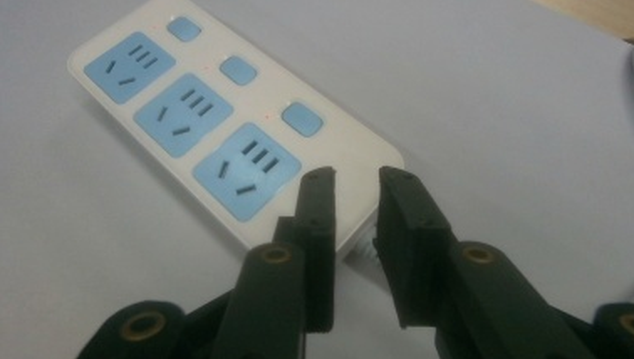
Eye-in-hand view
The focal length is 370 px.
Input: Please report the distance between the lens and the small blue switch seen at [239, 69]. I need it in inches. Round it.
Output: 7
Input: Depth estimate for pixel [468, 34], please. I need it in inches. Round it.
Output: 8
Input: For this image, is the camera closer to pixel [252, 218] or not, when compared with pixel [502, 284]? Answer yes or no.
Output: no
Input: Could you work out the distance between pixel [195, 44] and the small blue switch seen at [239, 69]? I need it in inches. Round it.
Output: 1
